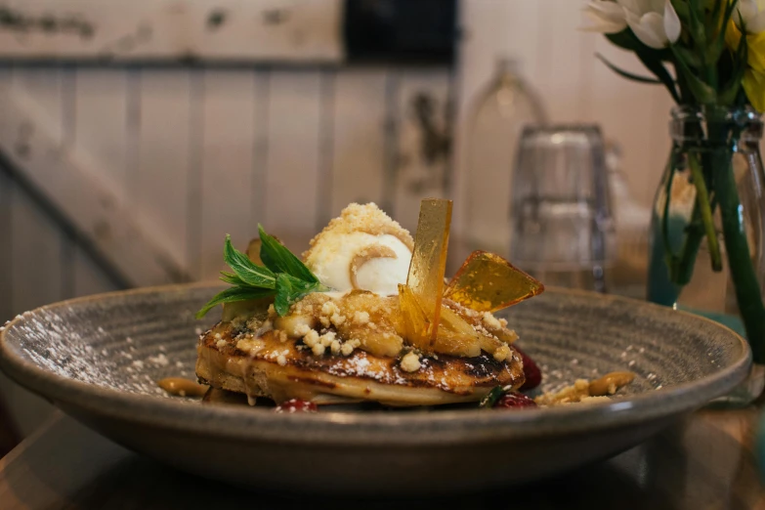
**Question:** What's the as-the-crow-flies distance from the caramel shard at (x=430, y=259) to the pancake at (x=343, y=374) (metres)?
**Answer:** The caramel shard at (x=430, y=259) and the pancake at (x=343, y=374) are 0.061 m apart.

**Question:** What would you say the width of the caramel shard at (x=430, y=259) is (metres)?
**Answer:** In reality, the caramel shard at (x=430, y=259) is 0.013 m wide.

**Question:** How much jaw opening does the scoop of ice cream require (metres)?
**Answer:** The true width of the scoop of ice cream is 0.043 m.

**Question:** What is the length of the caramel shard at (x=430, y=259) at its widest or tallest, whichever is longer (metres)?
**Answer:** The longest visible dimension of the caramel shard at (x=430, y=259) is 0.054 m.

